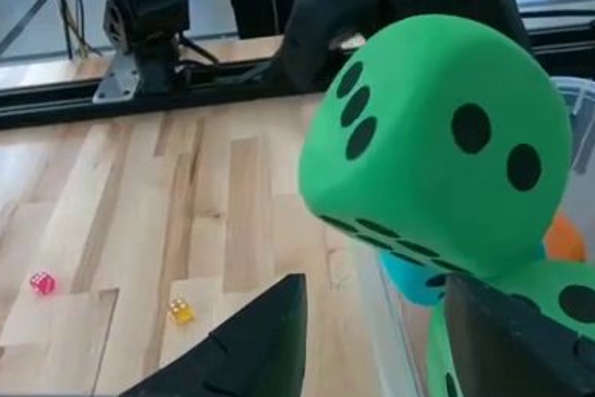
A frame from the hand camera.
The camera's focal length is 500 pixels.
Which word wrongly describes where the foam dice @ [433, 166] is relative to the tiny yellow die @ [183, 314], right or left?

Left.

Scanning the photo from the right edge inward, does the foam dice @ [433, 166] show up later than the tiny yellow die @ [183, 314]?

No.

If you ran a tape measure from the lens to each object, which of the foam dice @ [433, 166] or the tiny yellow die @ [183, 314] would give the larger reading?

The tiny yellow die.

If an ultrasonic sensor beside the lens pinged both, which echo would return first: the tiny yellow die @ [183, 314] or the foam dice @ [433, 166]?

The foam dice.

